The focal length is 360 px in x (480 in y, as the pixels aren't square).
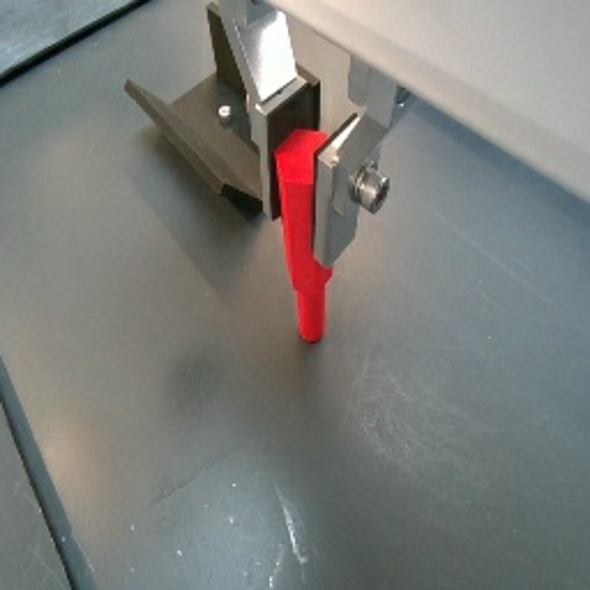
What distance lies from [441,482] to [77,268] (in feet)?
0.79

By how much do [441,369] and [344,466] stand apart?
6.9 centimetres

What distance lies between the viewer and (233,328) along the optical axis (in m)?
0.22

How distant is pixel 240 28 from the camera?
0.12 metres

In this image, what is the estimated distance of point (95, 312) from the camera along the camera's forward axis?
0.23 m

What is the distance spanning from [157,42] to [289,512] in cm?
34.7

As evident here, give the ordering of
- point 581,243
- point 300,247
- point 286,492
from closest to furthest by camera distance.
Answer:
point 300,247 < point 286,492 < point 581,243

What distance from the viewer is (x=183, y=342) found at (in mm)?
215

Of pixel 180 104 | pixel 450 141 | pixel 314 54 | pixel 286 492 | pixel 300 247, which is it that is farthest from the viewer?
pixel 314 54

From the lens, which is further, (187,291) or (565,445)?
(187,291)

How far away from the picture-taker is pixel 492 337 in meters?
0.21

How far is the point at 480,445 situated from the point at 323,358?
0.285 feet

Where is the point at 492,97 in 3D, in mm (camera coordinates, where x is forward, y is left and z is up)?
(64, -36, 26)

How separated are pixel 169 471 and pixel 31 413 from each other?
8.7cm

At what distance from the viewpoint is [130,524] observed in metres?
0.17

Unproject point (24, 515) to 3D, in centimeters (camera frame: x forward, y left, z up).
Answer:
(16.7, 12.4, -7.7)

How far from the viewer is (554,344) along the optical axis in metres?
0.20

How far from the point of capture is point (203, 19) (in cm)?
36.8

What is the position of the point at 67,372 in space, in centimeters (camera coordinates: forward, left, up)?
(21.0, 12.9, -3.4)

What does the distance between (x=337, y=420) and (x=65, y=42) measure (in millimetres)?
386

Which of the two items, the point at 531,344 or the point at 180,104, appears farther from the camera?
the point at 180,104

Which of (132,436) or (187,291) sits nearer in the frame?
(132,436)

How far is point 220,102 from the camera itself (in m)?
0.30
